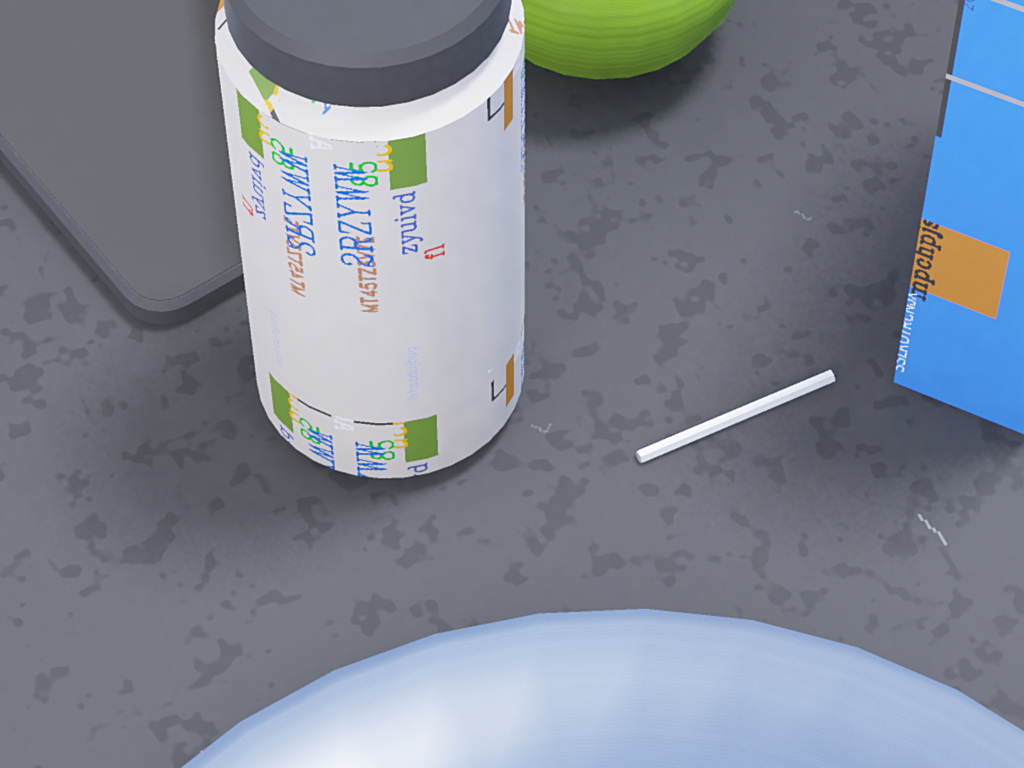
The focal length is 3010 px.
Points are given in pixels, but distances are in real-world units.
Straight-line distance, the spot at x=526, y=25 to the spot at x=442, y=749: 0.18 m.
With the spot at x=421, y=207 set to zero depth, the spot at x=822, y=18 sits at 0.16 m.
The spot at x=822, y=18 and the spot at x=468, y=173 are 0.19 m apart.
The spot at x=468, y=173 sits 0.59 m from the camera.
The spot at x=442, y=749 appears at a camera distance of 0.61 m.
